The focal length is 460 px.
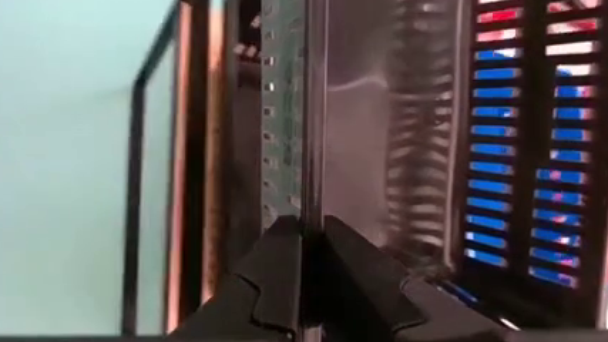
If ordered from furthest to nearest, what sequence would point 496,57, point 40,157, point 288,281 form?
point 40,157, point 496,57, point 288,281

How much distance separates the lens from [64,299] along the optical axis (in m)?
0.330

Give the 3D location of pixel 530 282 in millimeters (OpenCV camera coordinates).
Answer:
(80, 40, 171)

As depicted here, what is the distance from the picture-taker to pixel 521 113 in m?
0.174

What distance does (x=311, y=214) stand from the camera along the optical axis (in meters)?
0.100

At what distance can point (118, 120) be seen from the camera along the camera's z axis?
375 millimetres

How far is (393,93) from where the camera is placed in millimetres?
182

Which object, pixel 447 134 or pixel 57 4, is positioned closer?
pixel 447 134

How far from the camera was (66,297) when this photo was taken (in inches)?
13.03

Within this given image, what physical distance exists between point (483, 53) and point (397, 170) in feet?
0.188

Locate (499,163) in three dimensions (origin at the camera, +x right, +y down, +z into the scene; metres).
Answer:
(0.074, -0.003, 0.182)

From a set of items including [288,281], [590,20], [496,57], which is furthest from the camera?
[496,57]

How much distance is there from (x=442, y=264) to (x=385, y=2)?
0.351 ft

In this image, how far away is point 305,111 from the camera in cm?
10.1

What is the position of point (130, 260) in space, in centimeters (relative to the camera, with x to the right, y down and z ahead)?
(-13.7, 7.0, 35.7)

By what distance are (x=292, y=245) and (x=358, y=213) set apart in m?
0.095

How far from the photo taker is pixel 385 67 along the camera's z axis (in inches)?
7.06

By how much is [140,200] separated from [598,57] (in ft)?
1.049

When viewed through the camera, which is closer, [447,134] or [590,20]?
[590,20]

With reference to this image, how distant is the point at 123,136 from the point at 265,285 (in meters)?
0.338

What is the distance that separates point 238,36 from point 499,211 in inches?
5.54

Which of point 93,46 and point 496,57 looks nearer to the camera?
point 496,57

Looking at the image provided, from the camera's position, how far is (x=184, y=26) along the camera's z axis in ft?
0.737
